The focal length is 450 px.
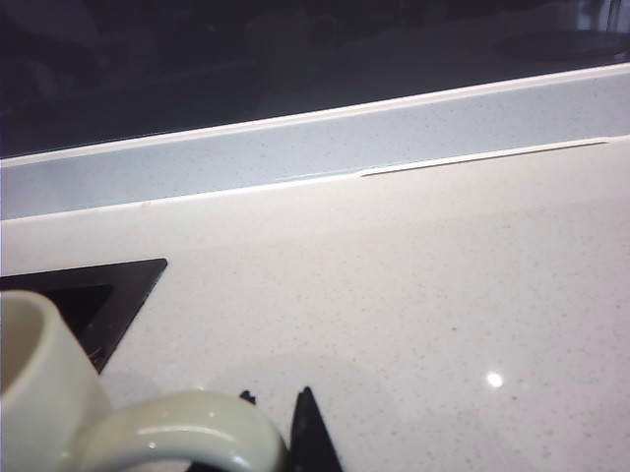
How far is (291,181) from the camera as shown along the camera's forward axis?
38.6cm

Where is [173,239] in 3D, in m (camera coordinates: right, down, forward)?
(-0.110, 0.004, 0.336)

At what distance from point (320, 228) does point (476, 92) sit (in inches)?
6.40

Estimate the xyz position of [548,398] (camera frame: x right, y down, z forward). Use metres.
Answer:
(0.086, 0.062, 0.169)

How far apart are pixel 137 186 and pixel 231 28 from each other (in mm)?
157

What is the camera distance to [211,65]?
1.200 ft

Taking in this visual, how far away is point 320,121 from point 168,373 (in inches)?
8.87

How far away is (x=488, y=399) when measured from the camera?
0.173 meters

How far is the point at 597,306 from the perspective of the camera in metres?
0.207

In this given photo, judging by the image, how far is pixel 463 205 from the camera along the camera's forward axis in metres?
0.310

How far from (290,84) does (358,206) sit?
0.121 meters

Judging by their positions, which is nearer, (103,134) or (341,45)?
(341,45)

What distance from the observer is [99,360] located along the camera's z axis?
228mm

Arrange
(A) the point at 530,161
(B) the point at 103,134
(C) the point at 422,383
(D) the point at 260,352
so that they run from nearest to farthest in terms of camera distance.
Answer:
(C) the point at 422,383
(D) the point at 260,352
(A) the point at 530,161
(B) the point at 103,134

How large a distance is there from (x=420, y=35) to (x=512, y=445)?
0.980 feet

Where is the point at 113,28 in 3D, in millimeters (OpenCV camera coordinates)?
(-163, -163, 355)

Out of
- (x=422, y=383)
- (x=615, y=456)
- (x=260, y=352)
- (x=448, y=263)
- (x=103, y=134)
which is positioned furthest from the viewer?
(x=103, y=134)

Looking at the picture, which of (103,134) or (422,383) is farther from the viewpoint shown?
(103,134)

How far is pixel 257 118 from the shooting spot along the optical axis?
0.385 m

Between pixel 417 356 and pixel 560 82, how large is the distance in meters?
0.258

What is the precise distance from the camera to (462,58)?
1.166ft

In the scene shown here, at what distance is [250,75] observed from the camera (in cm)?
36.8

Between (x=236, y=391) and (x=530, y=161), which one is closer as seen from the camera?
(x=236, y=391)
